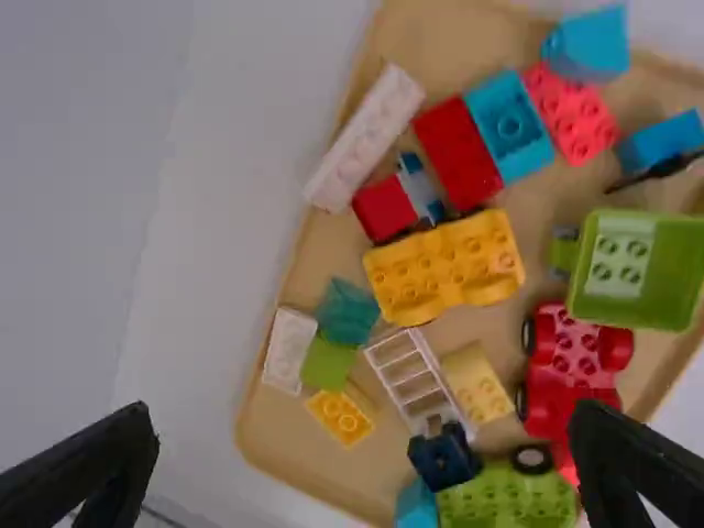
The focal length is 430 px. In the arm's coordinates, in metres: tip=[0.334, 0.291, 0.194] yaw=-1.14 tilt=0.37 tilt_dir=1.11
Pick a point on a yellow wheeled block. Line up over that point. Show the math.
Yellow wheeled block: at (446, 267)
Where the gripper would land: (432, 272)
Gap right in the image ~ 0.008 m
Gap up in the image ~ 0.004 m
Image right, in the arm's axes = (cos(yaw), sin(yaw)) = (cos(-1.14), sin(-1.14)) = (0.418, -0.909)
Image up, in the arm's axes = (-sin(yaw), cos(yaw)) = (0.909, 0.418)
Move = gap right * image right + gap up * image up = 0.008 * (0.418, -0.909) + 0.004 * (0.909, 0.418) = (0.007, -0.006) m
Target = tip + move = (0.334, 0.291) + (0.007, -0.006) = (0.341, 0.285) m
Length of the move = sqrt(0.007**2 + (-0.006)**2) = 0.009 m
Lined up to begin with (within 0.02 m)? 0.009 < 0.02, so yes
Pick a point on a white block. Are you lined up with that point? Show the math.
White block: at (365, 136)
Where the gripper would land: (432, 272)
Gap right in the image ~ -0.044 m
Gap up in the image ~ 0.086 m
Image right, in the arm's axes = (cos(yaw), sin(yaw)) = (cos(-1.14), sin(-1.14)) = (0.418, -0.909)
Image up, in the arm's axes = (-sin(yaw), cos(yaw)) = (0.909, 0.418)
Move = gap right * image right + gap up * image up = -0.044 * (0.418, -0.909) + 0.086 * (0.909, 0.418) = (0.060, 0.076) m
Target = tip + move = (0.334, 0.291) + (0.060, 0.076) = (0.394, 0.367) m
Length of the move = sqrt(0.060**2 + 0.076**2) = 0.097 m
Lined up (within 0.02 m)? 0.097 >= 0.02, so no
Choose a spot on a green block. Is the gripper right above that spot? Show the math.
Green block: at (328, 364)
Where the gripper would land: (432, 272)
Gap right in the image ~ -0.073 m
Gap up in the image ~ -0.071 m
Image right, in the arm's axes = (cos(yaw), sin(yaw)) = (cos(-1.14), sin(-1.14)) = (0.418, -0.909)
Image up, in the arm's axes = (-sin(yaw), cos(yaw)) = (0.909, 0.418)
Move = gap right * image right + gap up * image up = -0.073 * (0.418, -0.909) + (-0.071) * (0.909, 0.418) = (-0.095, 0.037) m
Target = tip + move = (0.334, 0.291) + (-0.095, 0.037) = (0.239, 0.328) m
Length of the move = sqrt((-0.095)**2 + 0.037**2) = 0.102 m
Lined up (within 0.02 m)? 0.102 >= 0.02, so no
